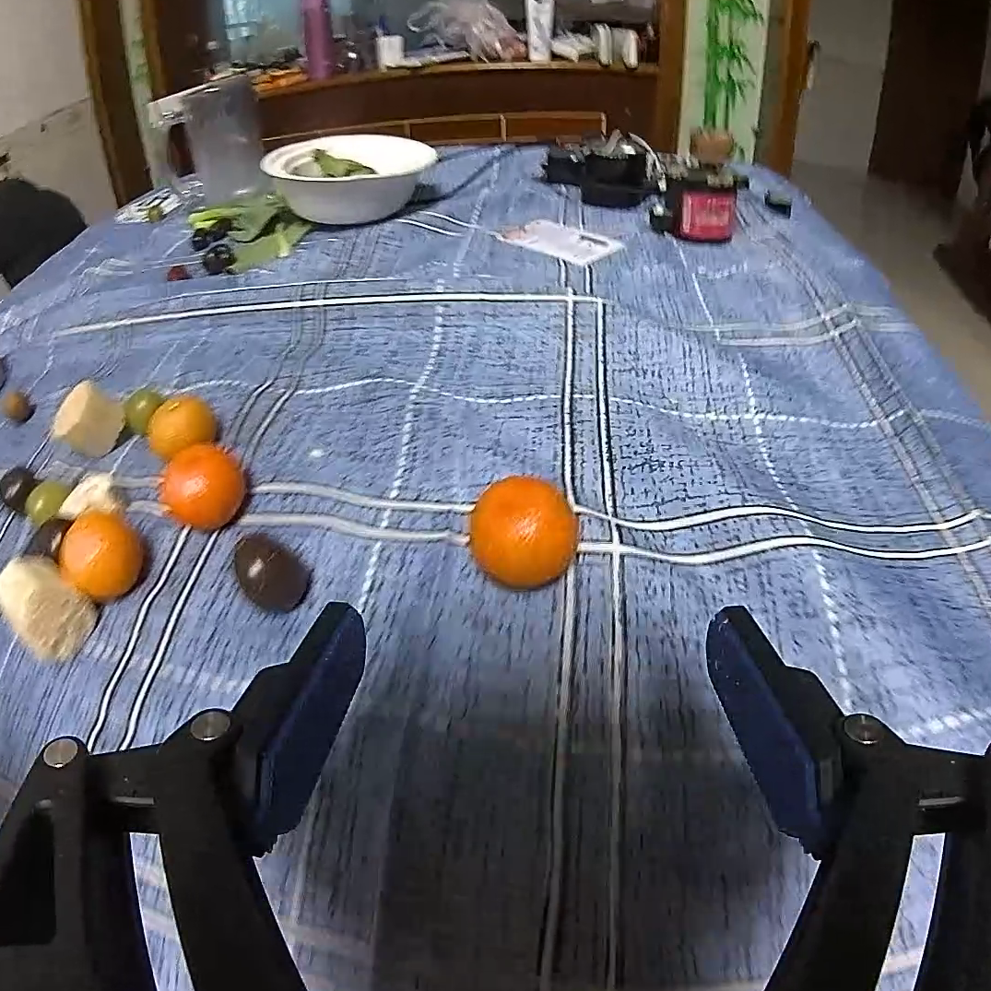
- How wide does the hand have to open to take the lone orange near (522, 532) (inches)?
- 1.4 inches, roughly.
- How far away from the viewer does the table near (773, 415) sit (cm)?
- 24.4 centimetres.
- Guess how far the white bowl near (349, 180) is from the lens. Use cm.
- The camera is 37.9 centimetres from the white bowl near (349, 180).
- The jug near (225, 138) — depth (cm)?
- About 43.8 centimetres from the camera.
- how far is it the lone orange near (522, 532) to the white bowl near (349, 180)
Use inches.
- Straight line: 13.5 inches.
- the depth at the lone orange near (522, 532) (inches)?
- That's 6.6 inches.
